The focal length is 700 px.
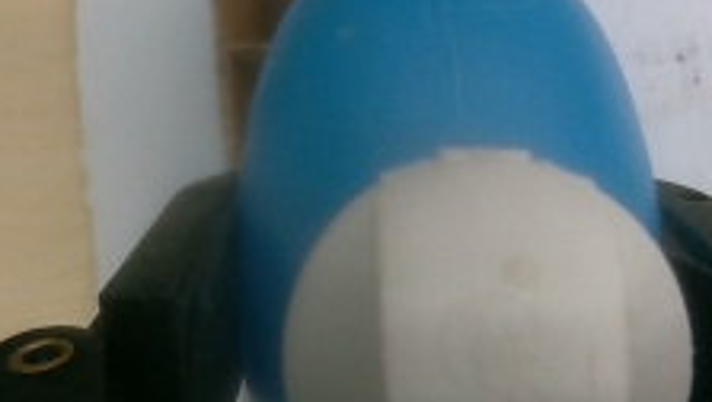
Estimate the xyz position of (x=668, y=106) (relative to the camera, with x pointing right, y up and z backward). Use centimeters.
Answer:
(19.1, 5.8, -41.9)

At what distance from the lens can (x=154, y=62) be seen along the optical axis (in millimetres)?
438

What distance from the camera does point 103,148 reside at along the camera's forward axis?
442 mm

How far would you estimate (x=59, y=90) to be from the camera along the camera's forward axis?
1.477 feet

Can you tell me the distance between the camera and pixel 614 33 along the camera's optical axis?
0.419 metres

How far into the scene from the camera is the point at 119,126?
17.37 inches

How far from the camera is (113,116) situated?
441mm

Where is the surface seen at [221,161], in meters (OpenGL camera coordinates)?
(-0.083, 0.025, -0.435)

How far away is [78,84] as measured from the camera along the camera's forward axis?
0.445m

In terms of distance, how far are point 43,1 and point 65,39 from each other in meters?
0.029

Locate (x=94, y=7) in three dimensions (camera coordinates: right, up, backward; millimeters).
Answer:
(-166, 122, -441)

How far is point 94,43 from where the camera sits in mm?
441

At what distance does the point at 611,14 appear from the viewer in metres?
0.419

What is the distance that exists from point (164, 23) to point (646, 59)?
11.77 inches
